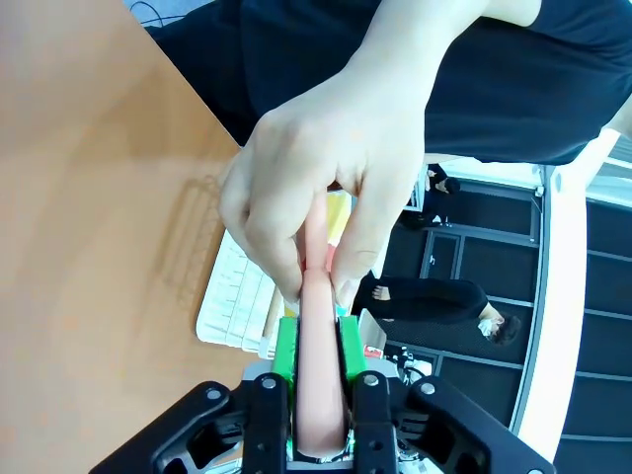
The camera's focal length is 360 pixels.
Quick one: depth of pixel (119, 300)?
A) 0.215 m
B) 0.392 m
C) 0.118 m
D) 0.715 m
B)

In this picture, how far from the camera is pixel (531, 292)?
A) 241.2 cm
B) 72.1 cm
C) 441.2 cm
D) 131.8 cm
C)

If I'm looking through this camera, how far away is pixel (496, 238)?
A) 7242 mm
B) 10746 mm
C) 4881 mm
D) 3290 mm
C)

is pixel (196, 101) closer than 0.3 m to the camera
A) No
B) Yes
A)

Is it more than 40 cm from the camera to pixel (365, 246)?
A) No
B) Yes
A)

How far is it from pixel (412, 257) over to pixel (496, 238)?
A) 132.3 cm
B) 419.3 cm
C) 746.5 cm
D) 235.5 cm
A)

